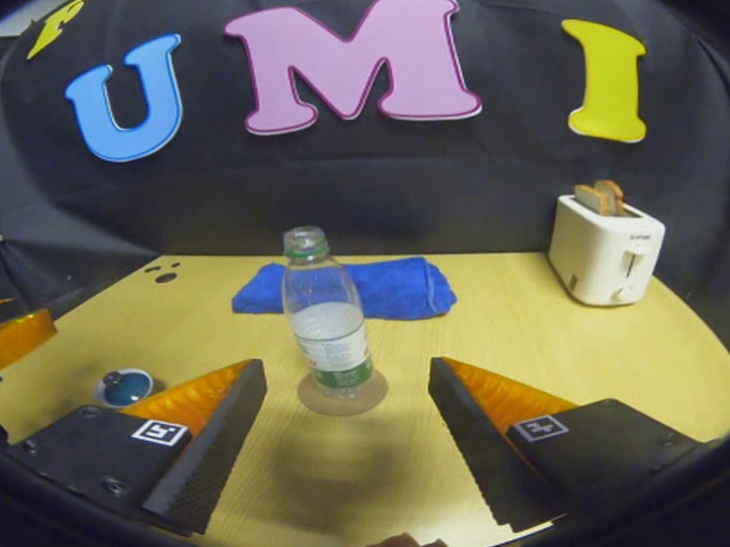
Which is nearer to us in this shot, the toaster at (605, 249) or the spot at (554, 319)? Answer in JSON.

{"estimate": "toaster at (605, 249)"}

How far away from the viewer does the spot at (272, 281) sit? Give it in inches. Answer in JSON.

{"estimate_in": 22.6}

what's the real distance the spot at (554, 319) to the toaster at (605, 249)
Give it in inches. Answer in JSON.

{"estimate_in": 5.6}

